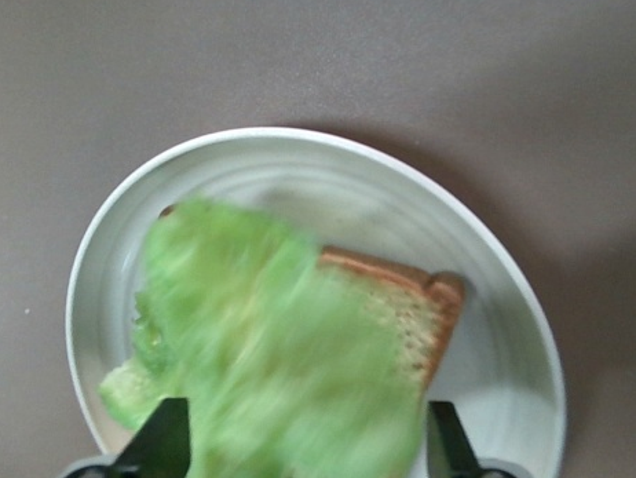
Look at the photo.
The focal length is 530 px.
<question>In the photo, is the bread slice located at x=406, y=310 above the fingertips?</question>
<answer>Yes.</answer>
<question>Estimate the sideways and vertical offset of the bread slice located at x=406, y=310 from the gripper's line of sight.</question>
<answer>Right by 31 millimetres; up by 30 millimetres.</answer>
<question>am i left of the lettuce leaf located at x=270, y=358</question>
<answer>No.</answer>
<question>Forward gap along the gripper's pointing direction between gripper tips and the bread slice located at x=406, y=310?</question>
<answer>22 millimetres.</answer>
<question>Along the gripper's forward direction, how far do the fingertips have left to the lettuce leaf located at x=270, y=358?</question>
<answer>22 millimetres.</answer>
